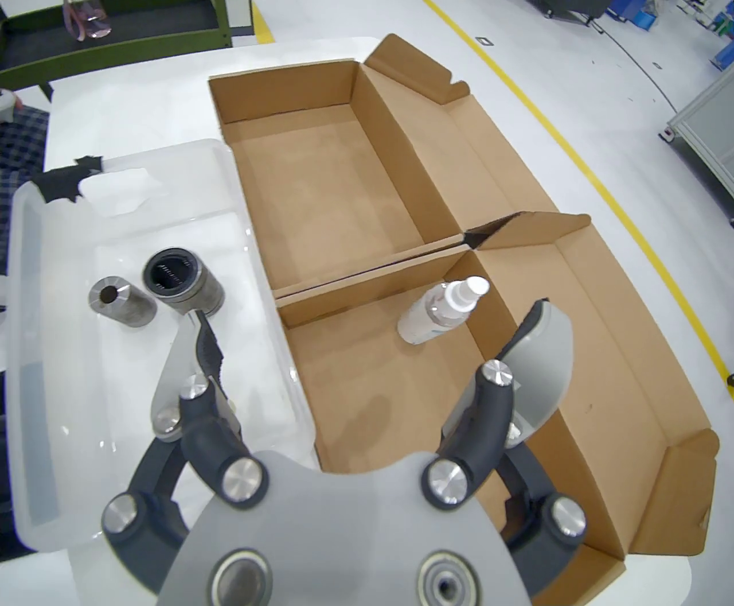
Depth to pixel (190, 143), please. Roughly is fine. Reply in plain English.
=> Pixel (190, 143) appears at a camera distance of 26 centimeters.
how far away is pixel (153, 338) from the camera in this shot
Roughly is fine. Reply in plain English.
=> Pixel (153, 338) has a depth from the camera of 29 centimeters.
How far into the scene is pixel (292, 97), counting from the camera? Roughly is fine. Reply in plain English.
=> Along the camera's viewing axis, pixel (292, 97) is 40 centimeters out.
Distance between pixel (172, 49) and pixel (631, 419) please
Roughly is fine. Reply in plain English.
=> The 3D distance between pixel (172, 49) and pixel (631, 419) comes to 123 centimeters.
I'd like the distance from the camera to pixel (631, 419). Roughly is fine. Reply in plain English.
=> From the lens, pixel (631, 419) is about 29 centimeters away.
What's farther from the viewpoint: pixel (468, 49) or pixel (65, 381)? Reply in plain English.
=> In this photo, of pixel (468, 49) and pixel (65, 381), the more distant one is pixel (468, 49).
